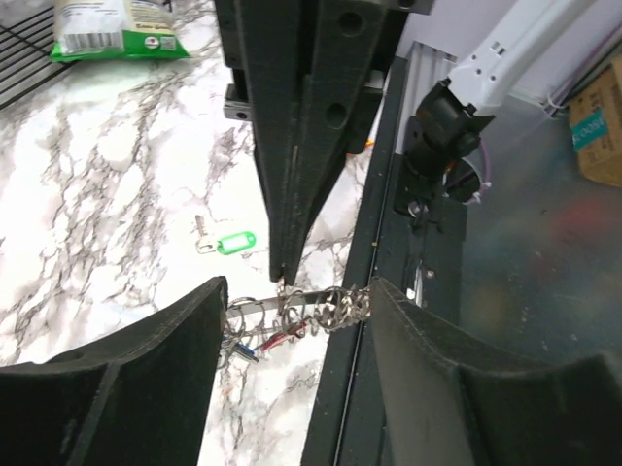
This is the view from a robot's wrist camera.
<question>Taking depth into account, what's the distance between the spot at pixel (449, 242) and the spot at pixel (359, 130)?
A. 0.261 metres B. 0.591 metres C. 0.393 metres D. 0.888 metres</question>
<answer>C</answer>
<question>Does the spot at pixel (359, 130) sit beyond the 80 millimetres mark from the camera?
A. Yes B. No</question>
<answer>A</answer>
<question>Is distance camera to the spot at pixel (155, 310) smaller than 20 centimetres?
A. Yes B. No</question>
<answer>B</answer>
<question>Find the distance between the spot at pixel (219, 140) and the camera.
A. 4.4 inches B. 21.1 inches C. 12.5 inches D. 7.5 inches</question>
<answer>B</answer>
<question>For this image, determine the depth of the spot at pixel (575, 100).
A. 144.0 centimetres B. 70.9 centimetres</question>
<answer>B</answer>
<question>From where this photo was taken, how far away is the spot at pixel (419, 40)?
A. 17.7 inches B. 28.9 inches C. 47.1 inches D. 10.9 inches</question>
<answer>B</answer>
